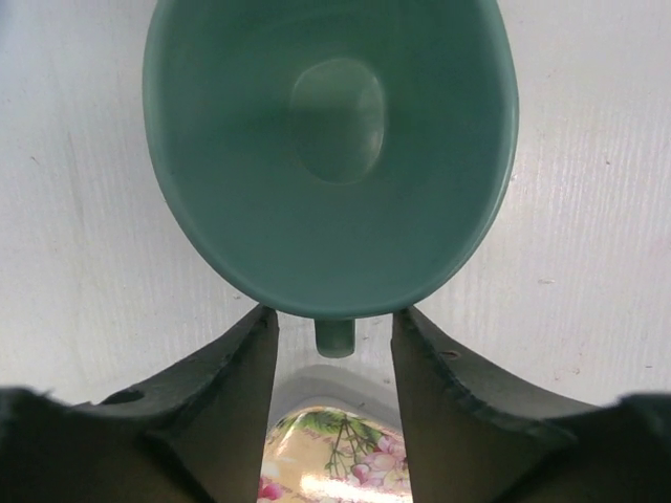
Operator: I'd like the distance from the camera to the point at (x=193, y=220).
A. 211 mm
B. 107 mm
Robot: B.
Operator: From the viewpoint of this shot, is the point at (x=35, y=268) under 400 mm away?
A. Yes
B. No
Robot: A.
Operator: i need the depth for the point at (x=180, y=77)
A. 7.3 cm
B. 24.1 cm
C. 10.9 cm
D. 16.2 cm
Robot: C.
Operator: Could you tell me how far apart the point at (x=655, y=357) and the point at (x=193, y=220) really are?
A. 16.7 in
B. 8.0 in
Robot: B.
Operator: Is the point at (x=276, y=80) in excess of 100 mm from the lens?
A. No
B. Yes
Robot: B.
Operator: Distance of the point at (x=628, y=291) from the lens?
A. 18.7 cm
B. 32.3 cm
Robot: A.
